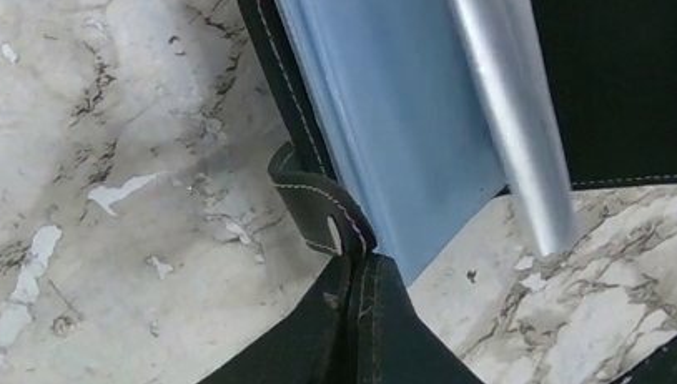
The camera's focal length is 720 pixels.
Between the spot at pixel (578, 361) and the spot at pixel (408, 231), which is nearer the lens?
spot at pixel (408, 231)

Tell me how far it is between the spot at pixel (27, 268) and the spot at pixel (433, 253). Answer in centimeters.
11.0

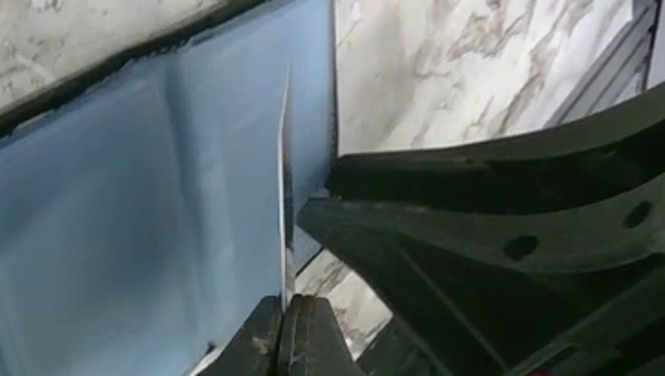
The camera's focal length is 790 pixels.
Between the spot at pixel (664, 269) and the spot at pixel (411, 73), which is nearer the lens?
spot at pixel (664, 269)

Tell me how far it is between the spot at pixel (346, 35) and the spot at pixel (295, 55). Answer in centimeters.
4.4

